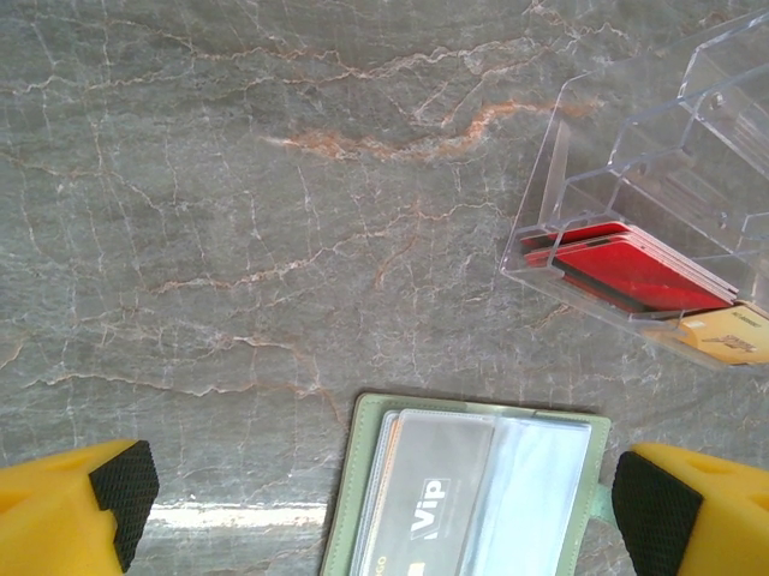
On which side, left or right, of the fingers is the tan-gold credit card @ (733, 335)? Right.
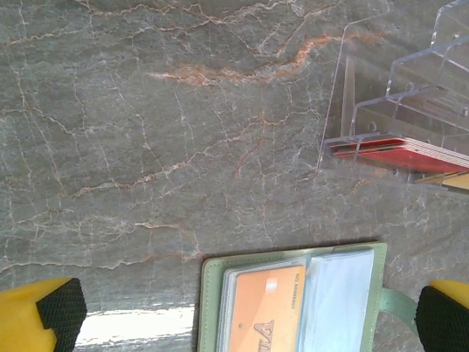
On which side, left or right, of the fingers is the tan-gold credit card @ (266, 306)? Right.
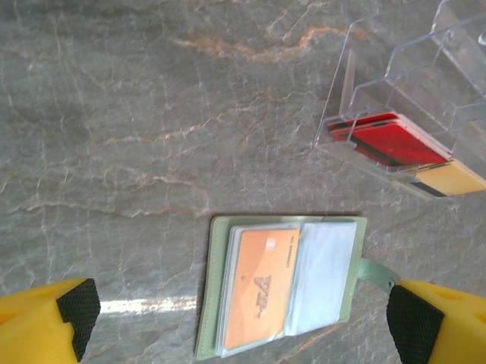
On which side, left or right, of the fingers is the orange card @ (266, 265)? Right.
